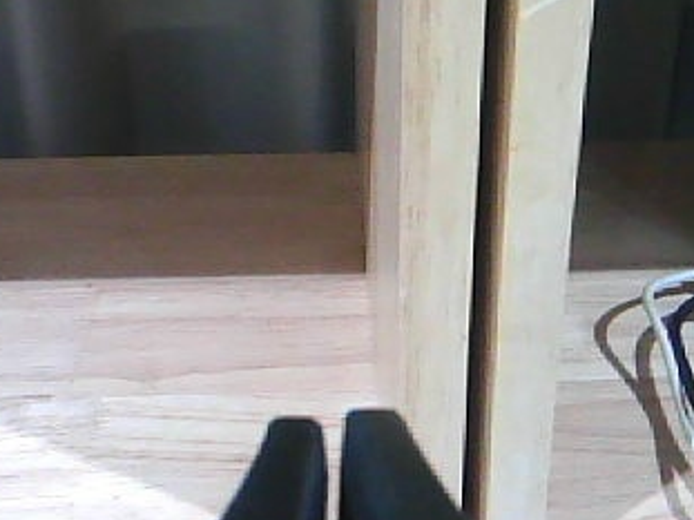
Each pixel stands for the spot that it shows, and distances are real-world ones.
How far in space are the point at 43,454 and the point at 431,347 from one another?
15.7cm

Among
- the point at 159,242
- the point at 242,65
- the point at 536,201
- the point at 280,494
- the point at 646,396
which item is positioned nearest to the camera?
the point at 280,494

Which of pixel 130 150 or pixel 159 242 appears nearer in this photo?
pixel 159 242

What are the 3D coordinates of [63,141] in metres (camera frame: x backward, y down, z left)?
(-0.643, -0.069, 0.165)

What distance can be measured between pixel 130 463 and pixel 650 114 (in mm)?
401

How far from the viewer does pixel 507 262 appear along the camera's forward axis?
0.873 feet

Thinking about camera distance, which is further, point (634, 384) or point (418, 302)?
point (634, 384)

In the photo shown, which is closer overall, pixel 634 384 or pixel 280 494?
pixel 280 494

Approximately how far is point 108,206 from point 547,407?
289 millimetres

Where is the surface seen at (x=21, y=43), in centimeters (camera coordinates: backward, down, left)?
(-61.4, -12.1, 18.2)

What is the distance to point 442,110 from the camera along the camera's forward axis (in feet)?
0.797

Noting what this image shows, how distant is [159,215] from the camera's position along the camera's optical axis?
511mm

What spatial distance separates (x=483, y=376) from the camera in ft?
0.965

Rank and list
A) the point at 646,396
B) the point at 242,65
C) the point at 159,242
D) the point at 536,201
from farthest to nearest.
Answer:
1. the point at 242,65
2. the point at 159,242
3. the point at 646,396
4. the point at 536,201

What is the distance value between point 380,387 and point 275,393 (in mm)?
47

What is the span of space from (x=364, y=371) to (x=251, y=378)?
41 mm

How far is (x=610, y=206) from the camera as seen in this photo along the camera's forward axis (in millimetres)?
519

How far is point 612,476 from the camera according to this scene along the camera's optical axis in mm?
357

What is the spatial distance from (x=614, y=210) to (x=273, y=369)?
19.9 centimetres

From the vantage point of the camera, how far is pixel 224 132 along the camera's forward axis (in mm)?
647

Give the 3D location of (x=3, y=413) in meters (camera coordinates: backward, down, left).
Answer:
(-0.382, 0.053, 0.118)

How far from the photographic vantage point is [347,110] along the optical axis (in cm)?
63.8

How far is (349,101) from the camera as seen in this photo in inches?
25.05
